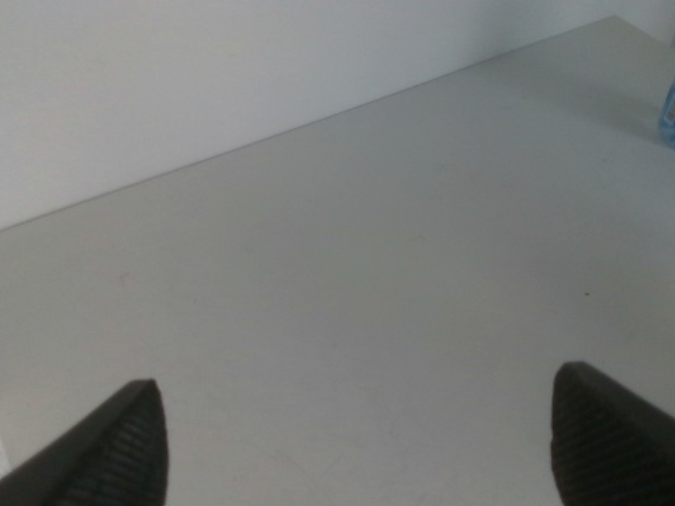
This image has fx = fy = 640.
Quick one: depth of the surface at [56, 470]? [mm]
Roughly 85 mm
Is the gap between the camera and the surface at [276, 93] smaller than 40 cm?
No
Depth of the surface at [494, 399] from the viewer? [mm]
Roughly 486 mm
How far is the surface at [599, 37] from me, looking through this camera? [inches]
Roughly 32.7 in
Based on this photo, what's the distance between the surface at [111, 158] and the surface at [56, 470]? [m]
Roughly 0.603 m
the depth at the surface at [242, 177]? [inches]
Roughly 26.6 in
